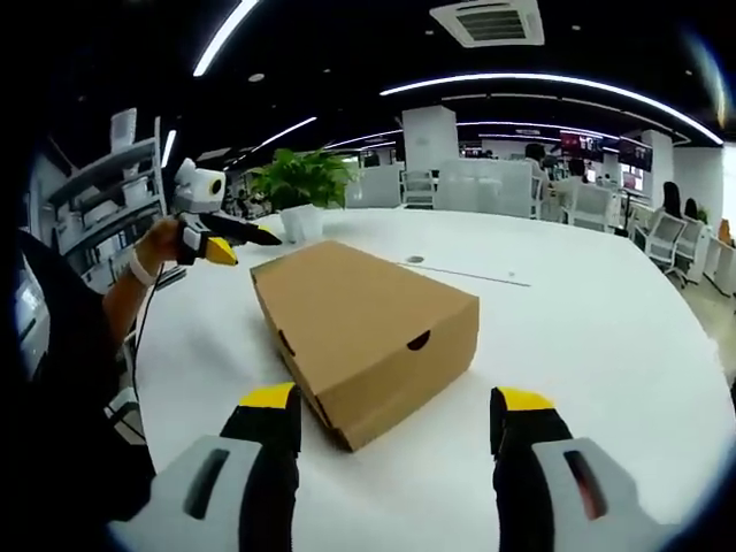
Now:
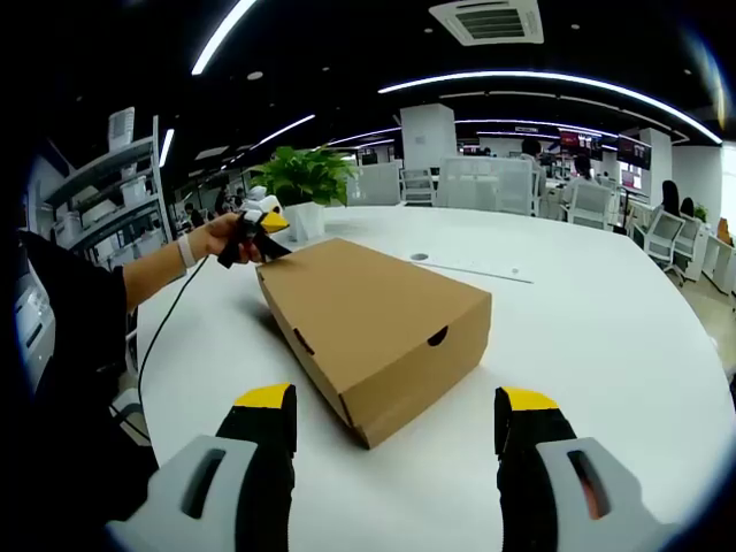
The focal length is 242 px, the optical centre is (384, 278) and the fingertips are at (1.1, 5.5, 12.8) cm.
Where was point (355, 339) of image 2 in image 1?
[337, 342]
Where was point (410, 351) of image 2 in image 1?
[390, 354]
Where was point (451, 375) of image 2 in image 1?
[438, 378]
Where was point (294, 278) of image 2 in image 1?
[286, 281]
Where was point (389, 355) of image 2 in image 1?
[369, 358]
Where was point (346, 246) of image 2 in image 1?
[338, 249]
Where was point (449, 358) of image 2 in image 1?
[434, 361]
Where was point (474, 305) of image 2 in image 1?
[460, 308]
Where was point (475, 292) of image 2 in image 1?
[462, 296]
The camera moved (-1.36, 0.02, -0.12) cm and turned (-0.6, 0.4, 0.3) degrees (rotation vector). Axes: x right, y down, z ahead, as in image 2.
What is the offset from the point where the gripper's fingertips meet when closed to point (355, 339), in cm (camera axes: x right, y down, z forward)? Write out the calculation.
Match in image 1: (337, 342)
Lens distortion: too large to triangulate
Estimated depth ~ 16.8 cm
Right of the camera = (x - centre x) * depth / focal length = (355 - 384) * 16.8 / 242 = -2.0 cm
Down from the camera = (y - centre y) * depth / focal length = (339 - 278) * 16.8 / 242 = 4.2 cm
From the fingertips = (right, down, depth) - fingertips = (-2.0, 4.2, 16.8) - (1.1, 5.5, 12.8) = (-3.1, -1.3, 4.0) cm
Between the fingers? no
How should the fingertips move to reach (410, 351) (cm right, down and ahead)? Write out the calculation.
Match in image 1: (390, 354)
Lens distortion: small
Without the rotation = (390, 354) rotated by (0.6, -0.4, -0.3) degrees = (389, 351)
Shift in x = 389 - 410 = -21 px
Pixels from centre = 389 - 384 = 5 px
Depth = (focal length * move right - pixels from centre * move ahead) / shift = (242 * (-1.36) - 5 * (-0.12)) / (-21) = (-329.12 - (-0.6)) / (-21) = -328.52 / (-21) = 15.6 cm
Right of the camera = (x - centre x) * depth / focal length = (410 - 384) * 15.6 / 242 = 1.7 cm
Down from the camera = (y - centre y) * depth / focal length = (351 - 278) * 15.6 / 242 = 4.7 cm
From the fingertips = (right, down, depth) - fingertips = (1.7, 4.7, 15.6) - (1.1, 5.5, 12.8) = (0.6, -0.8, 2.8) cm
Between the fingers? no
